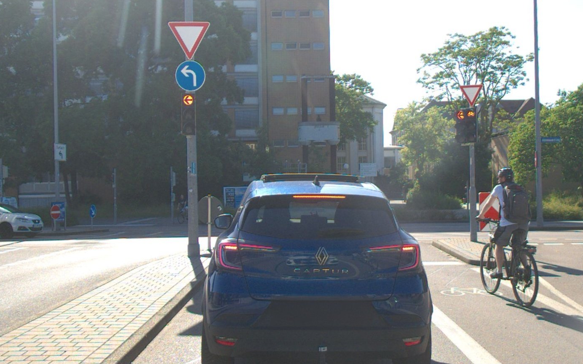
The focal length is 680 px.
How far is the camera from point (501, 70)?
210 feet

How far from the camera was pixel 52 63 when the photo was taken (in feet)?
163

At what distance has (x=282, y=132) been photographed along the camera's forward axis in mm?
79620

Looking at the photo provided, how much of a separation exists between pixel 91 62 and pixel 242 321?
157ft

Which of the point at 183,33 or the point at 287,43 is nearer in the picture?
the point at 183,33

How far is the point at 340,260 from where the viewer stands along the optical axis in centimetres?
481

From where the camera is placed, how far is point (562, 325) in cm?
743

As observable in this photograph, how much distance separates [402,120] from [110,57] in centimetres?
3926

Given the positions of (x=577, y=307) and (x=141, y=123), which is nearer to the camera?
(x=577, y=307)

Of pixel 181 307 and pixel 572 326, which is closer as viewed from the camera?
pixel 572 326

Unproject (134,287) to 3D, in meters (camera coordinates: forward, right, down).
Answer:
(9.53, -2.18, 1.39)

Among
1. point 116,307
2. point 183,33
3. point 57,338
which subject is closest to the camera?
point 57,338

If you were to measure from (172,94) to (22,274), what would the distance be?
40336 mm

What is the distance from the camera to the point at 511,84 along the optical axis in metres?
68.6

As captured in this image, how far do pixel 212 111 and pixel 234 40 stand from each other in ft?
19.4

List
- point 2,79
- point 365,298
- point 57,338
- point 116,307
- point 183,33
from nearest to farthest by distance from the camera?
point 365,298 → point 57,338 → point 116,307 → point 183,33 → point 2,79

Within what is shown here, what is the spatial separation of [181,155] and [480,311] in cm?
4569

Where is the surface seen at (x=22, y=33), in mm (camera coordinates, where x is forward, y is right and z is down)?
(56355, -21971, -11607)

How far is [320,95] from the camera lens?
79.7 m

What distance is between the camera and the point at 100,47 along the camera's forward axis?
50540 millimetres

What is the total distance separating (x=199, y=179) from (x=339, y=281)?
58.2 metres

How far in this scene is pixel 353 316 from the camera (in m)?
4.88

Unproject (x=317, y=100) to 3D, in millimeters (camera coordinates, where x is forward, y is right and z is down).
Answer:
(79689, 3057, -9116)
